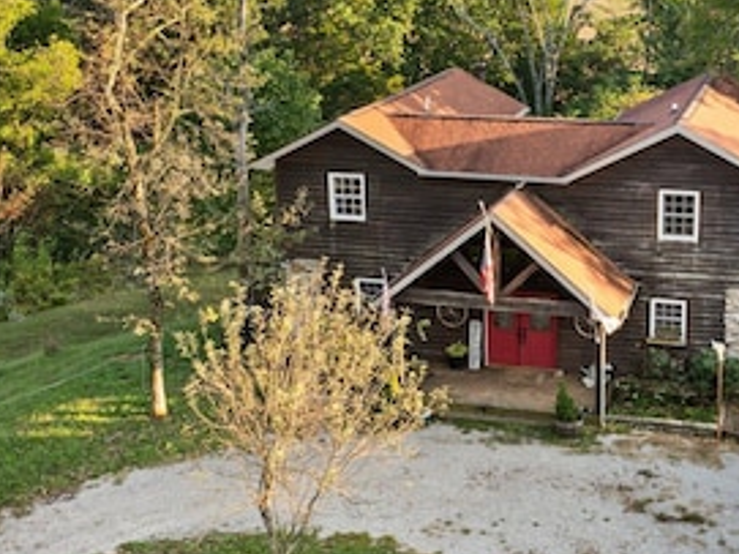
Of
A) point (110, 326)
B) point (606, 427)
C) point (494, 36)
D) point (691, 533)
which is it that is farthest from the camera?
point (494, 36)

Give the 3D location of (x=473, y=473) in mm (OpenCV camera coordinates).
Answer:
(2058, 3852, 21134)

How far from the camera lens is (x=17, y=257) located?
4053 cm

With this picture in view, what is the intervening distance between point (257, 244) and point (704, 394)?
10.8 m

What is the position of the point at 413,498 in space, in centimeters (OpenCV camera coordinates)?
(85, 414, 2038)

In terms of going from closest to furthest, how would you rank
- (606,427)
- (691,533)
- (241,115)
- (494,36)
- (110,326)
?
(691,533)
(606,427)
(241,115)
(110,326)
(494,36)

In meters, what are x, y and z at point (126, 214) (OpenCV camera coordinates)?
(-5.03, -1.34, 23.64)

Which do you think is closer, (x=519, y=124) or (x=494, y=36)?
(x=519, y=124)

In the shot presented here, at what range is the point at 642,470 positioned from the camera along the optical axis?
2075 centimetres

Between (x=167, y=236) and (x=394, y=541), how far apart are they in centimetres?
852

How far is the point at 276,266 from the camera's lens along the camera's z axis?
26512 mm

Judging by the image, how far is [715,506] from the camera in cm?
1913

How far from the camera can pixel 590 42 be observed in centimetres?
4941

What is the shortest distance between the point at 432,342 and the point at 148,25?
11.7 m

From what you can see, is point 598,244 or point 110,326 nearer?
point 598,244

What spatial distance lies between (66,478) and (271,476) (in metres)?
7.76

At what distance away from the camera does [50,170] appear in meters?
42.5

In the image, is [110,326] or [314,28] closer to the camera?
[110,326]

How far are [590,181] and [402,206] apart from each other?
15.3ft

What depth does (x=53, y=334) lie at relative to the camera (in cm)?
3435

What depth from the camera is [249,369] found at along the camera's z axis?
56.5 feet

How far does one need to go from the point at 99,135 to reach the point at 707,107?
45.6ft

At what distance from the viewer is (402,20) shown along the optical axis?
148 feet
